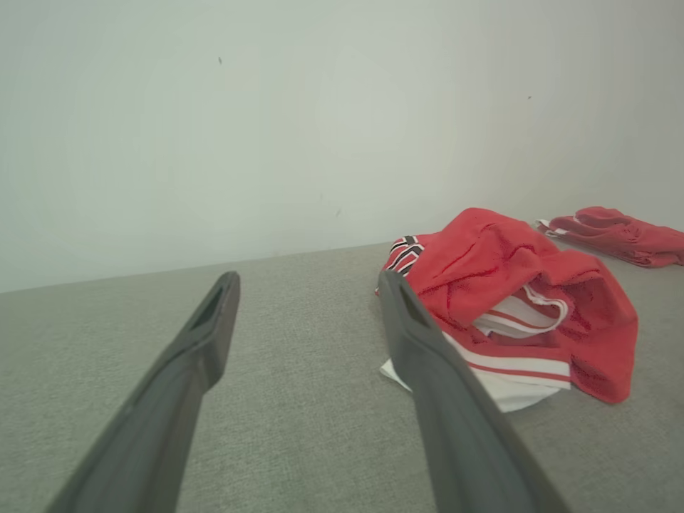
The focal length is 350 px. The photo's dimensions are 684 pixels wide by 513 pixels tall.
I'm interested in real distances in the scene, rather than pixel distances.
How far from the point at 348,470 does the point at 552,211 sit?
0.845 m

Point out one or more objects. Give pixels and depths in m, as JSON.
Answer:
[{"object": "garment", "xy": [511, 299], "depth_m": 0.246}]

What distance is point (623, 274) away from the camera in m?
0.450

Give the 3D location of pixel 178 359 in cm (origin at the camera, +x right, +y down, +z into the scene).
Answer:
(-3.6, 2.3, 7.1)

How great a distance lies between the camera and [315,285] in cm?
38.0

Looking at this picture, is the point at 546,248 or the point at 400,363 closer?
the point at 400,363

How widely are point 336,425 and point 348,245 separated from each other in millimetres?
480

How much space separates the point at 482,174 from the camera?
735 mm

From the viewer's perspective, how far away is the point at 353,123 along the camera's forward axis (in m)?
0.599

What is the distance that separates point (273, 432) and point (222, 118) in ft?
1.539

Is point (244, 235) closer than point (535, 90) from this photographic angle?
Yes

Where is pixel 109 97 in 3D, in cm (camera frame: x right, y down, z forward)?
(-32.7, -22.6, 45.2)

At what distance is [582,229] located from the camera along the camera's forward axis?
1.711 feet

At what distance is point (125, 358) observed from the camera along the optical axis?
0.257 metres

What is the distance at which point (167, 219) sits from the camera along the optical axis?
538 millimetres

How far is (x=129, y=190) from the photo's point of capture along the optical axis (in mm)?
501

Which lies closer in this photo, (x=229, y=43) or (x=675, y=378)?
(x=675, y=378)

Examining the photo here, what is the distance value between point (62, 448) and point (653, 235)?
673 millimetres
